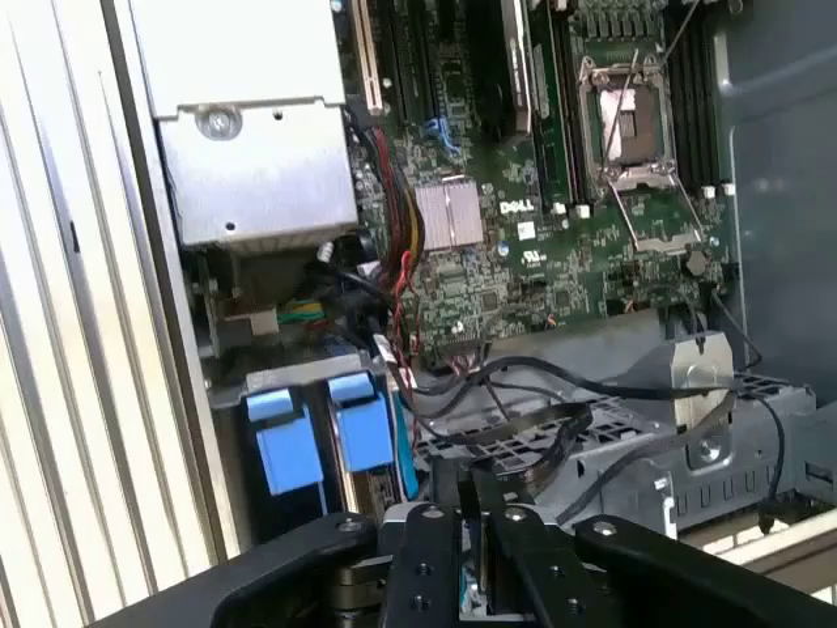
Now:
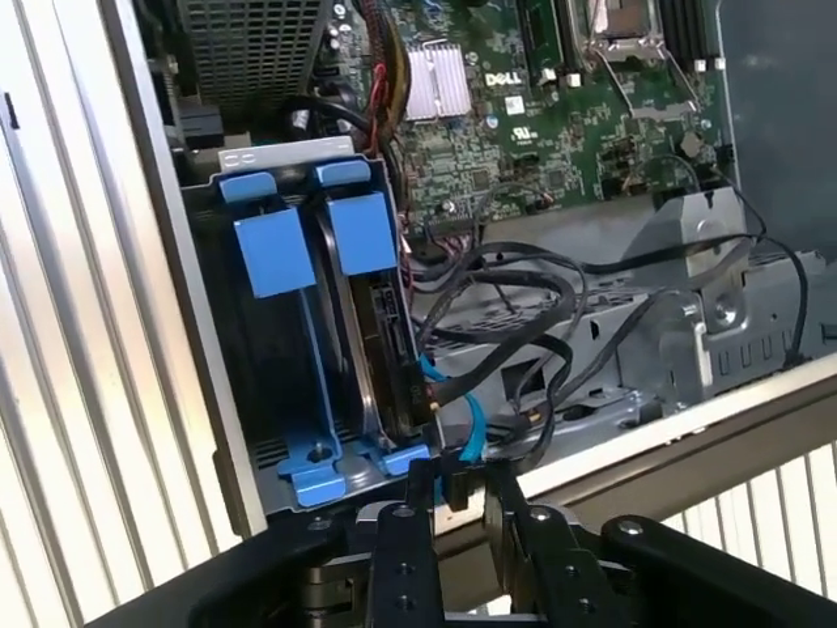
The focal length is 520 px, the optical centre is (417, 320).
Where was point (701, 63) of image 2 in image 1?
[711, 190]
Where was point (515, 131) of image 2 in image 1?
[526, 254]
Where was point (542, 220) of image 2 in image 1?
[547, 334]
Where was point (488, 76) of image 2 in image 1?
[502, 204]
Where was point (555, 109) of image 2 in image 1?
[565, 232]
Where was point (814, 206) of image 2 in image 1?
[811, 335]
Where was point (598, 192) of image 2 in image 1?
[602, 310]
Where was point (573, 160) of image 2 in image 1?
[580, 279]
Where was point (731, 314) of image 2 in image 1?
[715, 451]
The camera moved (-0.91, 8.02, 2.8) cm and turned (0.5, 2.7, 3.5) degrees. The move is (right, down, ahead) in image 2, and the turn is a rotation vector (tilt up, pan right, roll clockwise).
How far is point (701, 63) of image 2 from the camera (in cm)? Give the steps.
In image 1: (711, 190)
Lens distortion: small
Without the rotation = (711, 190) rotated by (-0.5, -2.7, -3.5) degrees = (671, 181)
Shift in y = 181 - 63 = 118 px
Pixels from centre = 181 - 320 = -139 px
Depth = (focal length × move down - pixels from centre × move ahead) / shift = (520 × 8.02 - (-139) × 2.8) / 118 = (4170.4 - (-389.2)) / 118 = 4559.6 / 118 = 38.6 cm
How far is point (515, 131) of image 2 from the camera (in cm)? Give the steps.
In image 1: (526, 254)
Lens distortion: small
Without the rotation = (526, 254) rotated by (-0.5, -2.7, -3.5) degrees = (497, 253)
Shift in y = 253 - 131 = 122 px
Pixels from centre = 253 - 320 = -67 px
Depth = (focal length × move down - pixels from centre × move ahead) / shift = (520 × 8.02 - (-67) × 2.8) / 122 = (4170.4 - (-187.6)) / 122 = 4358 / 122 = 35.7 cm
